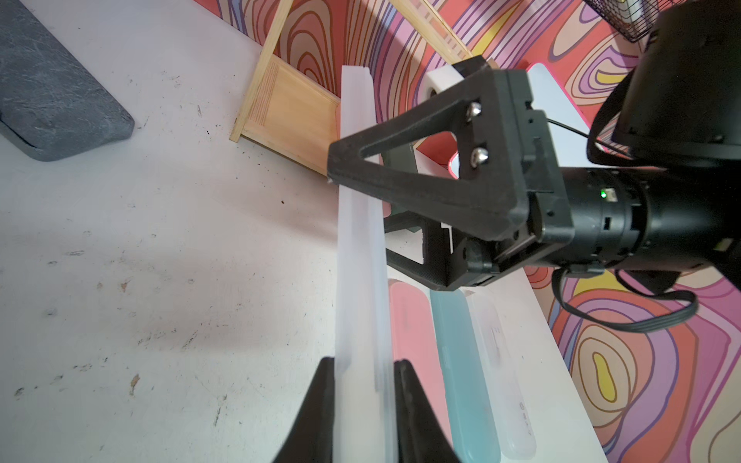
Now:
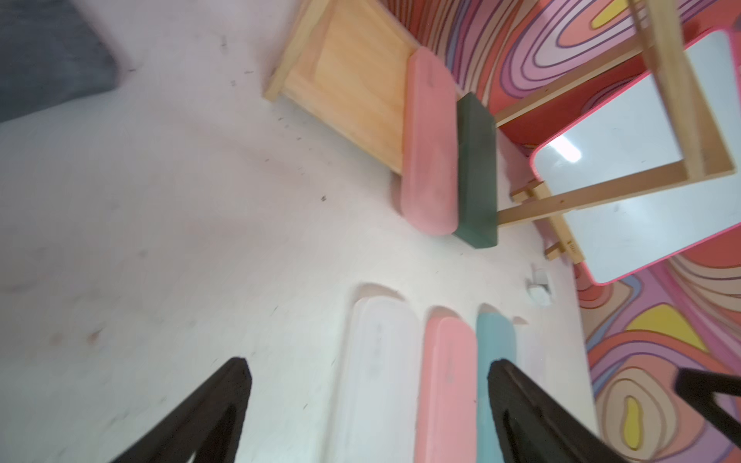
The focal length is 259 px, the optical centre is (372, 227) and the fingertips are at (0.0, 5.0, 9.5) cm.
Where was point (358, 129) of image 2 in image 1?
[303, 153]
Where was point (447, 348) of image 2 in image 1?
[401, 305]
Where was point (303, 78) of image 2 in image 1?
[257, 123]
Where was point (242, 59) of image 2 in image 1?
[213, 118]
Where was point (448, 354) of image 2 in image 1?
[403, 309]
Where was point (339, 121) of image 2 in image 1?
[287, 148]
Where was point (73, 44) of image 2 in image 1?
[109, 111]
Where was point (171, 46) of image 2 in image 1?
[163, 113]
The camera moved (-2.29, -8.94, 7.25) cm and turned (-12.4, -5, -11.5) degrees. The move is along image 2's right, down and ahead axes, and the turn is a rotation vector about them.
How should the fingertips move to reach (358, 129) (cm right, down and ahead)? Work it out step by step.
In image 1: (303, 153)
Lens distortion: small
Without the rotation = (303, 153) rotated by (12.4, 5, 11.5) degrees = (344, 78)
Parallax in y = 78 - 129 = -51 px
Pixels from centre = 78 - 227 = -149 px
Depth = (focal length * move down - pixels from centre * move ahead) / parallax = (259 * (-8.94) - (-149) * 7.25) / (-51) = (-2315.46 - (-1080.25)) / (-51) = -1235.21 / (-51) = 24.2 cm
Right of the camera: about -1.3 cm
Down from the camera: about -8.7 cm
From the fingertips = (right, down, depth) - fingertips = (-1.3, -8.7, 24.2) - (0.0, 5.0, 9.5) = (-1.3, -13.7, 14.7) cm
Is that point where the fingertips would close? no
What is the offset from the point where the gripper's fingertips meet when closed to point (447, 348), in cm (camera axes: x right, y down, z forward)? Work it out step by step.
In image 1: (401, 305)
Lens distortion: small
Without the rotation = (401, 305) rotated by (12.4, 5, 11.5) degrees = (412, 254)
Parallax in y = 254 - 348 = -94 px
Pixels from centre = 254 - 227 = 27 px
Depth = (focal length * move down - pixels from centre * move ahead) / parallax = (259 * (-8.94) - 27 * 7.25) / (-94) = (-2315.46 - 195.75) / (-94) = -2511.21 / (-94) = 26.7 cm
Right of the camera: about 7.8 cm
Down from the camera: about 11.7 cm
From the fingertips = (right, down, depth) - fingertips = (7.8, 11.7, 26.7) - (0.0, 5.0, 9.5) = (7.8, 6.7, 17.2) cm
Is that point where the fingertips would close? no
